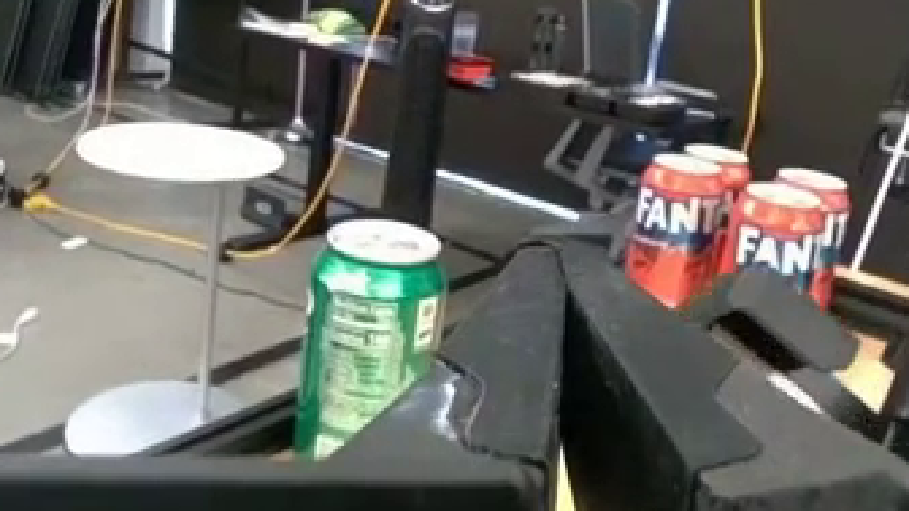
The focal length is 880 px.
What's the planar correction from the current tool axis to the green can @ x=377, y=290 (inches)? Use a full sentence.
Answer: It's 1.9 in left and 5.4 in down in the gripper's frame.
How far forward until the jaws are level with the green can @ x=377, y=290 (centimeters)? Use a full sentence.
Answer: The fingertips would draw even with the green can @ x=377, y=290 after a forward move of 24.2 cm.
